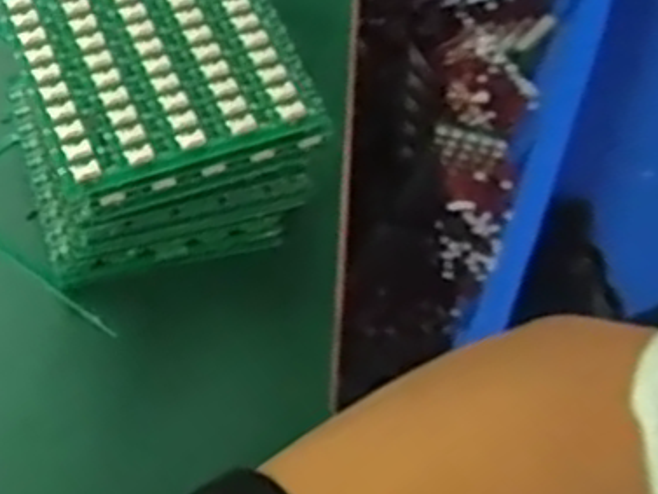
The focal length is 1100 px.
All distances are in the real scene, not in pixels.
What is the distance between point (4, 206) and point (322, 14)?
0.177 metres

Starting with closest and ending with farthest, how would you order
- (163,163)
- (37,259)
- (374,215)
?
1. (163,163)
2. (37,259)
3. (374,215)

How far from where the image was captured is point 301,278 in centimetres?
42.5

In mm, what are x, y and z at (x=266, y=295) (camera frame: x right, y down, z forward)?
(-24, 18, 422)

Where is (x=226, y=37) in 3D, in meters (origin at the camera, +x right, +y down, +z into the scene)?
(-0.035, -0.071, 0.369)

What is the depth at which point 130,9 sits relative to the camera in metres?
0.359

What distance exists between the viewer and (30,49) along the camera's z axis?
34.5cm

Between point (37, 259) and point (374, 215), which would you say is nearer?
point (37, 259)

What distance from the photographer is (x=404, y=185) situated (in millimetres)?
818

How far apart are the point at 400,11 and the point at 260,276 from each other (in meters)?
0.567

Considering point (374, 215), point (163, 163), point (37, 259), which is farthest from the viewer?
point (374, 215)

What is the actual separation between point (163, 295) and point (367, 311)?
0.415 meters

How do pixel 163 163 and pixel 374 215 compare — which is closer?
pixel 163 163

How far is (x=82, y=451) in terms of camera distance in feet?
1.263

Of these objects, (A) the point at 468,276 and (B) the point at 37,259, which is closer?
(B) the point at 37,259

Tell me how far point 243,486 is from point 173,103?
4.81 inches

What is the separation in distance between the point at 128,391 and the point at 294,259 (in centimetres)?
8.0

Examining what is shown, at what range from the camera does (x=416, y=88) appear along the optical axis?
0.831 m

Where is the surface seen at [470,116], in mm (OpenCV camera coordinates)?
(109, -104, 884)

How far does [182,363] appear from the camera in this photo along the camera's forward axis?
0.410 metres

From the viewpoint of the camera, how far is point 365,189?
0.821 m

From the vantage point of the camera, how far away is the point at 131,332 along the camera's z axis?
0.408m

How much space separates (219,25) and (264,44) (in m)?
0.018
